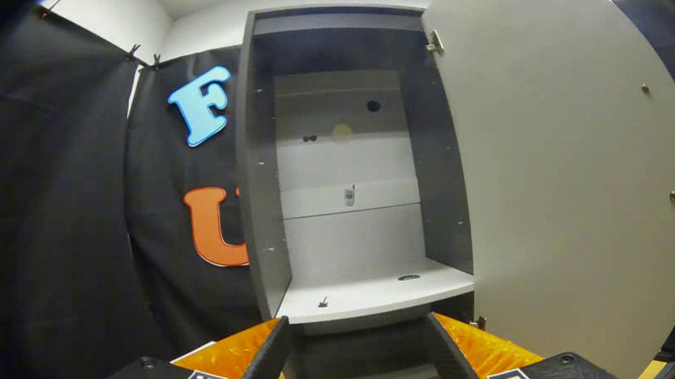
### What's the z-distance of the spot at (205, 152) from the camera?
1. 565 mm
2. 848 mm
2

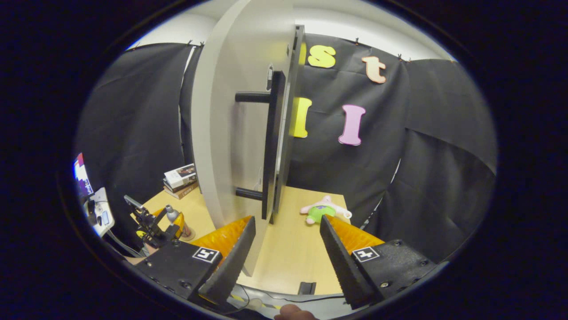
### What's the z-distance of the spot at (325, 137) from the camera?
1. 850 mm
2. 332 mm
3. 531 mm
1

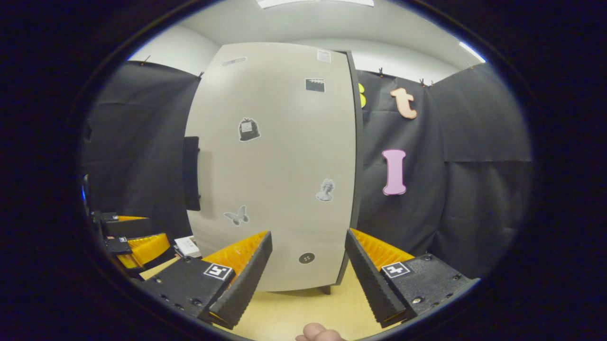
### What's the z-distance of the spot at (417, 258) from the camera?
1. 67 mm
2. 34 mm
1

